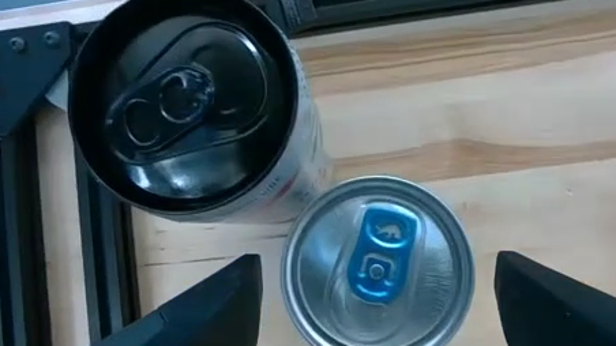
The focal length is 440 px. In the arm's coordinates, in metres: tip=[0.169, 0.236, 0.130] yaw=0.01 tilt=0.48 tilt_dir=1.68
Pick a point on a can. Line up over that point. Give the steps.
Can: pixel (378, 258)
Where the gripper would land: (375, 273)
Error right in the image ≈ 0.001 m
Error up in the image ≈ 0.005 m
Image right, in the arm's axes = (cos(yaw), sin(yaw)) = (cos(0.01), sin(0.01)) = (1.000, 0.010)
Image up, in the arm's axes = (-sin(yaw), cos(yaw)) = (-0.010, 1.000)
Move = error right × image right + error up × image up = 0.001 × (1.000, 0.010) + 0.005 × (-0.010, 1.000) = (0.001, 0.005) m
New position = tip + move = (0.169, 0.236) + (0.001, 0.005) = (0.170, 0.241) m
Length of the move = √(0.001² + 0.005²) = 0.005 m
Already lined up (within 0.02 m)? 0.005 < 0.02, so yes
